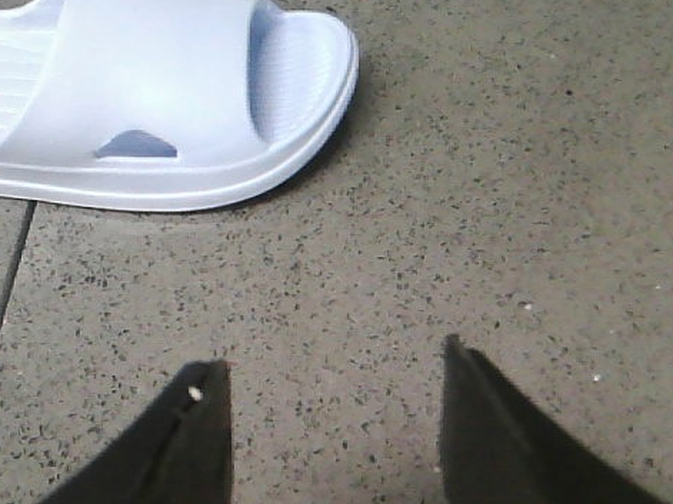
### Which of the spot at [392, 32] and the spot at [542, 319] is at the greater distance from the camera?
That's the spot at [392, 32].

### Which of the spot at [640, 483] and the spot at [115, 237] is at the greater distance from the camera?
That's the spot at [115, 237].

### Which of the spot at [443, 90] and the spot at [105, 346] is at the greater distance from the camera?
That's the spot at [443, 90].

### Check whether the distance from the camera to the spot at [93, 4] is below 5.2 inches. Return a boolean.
false

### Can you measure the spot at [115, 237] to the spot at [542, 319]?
6.7 inches or so.

